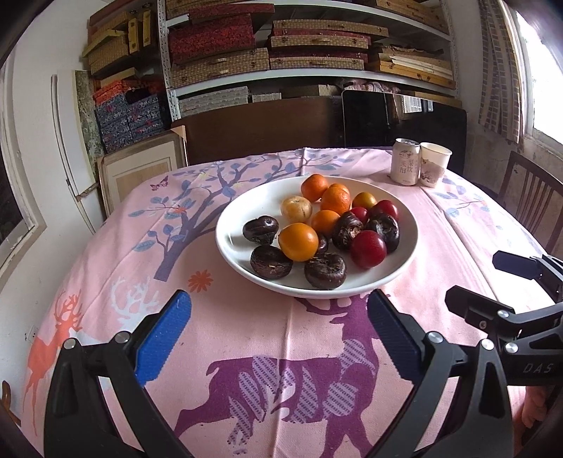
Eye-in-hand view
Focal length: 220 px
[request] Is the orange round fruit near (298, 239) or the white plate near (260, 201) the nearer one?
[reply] orange round fruit
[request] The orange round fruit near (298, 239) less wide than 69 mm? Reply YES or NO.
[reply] YES.
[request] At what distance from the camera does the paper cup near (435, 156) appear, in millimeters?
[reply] 328
